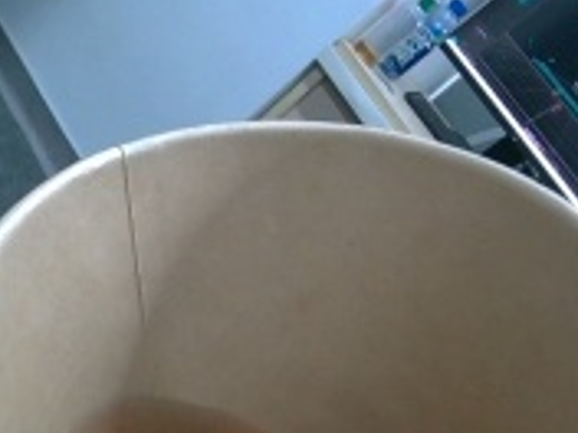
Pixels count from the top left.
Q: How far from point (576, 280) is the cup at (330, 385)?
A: It comes to 5.0 centimetres.
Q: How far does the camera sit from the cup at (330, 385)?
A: Somewhere near 12.4 centimetres.
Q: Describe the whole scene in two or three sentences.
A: A pale tan, round-rimmed container fills most of the view, with a thin vertical seam on the left side of its inner wall. Behind it, tilted in the frame, are a plain bluish-grey surface and some blurry items. A dark screen-like area with a bright edge shows at the upper right.
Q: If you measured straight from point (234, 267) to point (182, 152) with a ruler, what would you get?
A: It's about 2.3 centimetres.
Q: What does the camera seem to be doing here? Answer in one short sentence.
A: It seems to be looking into or moving close to an open round container.
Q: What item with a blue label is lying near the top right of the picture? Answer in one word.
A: Bottle
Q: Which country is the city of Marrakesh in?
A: Morocco
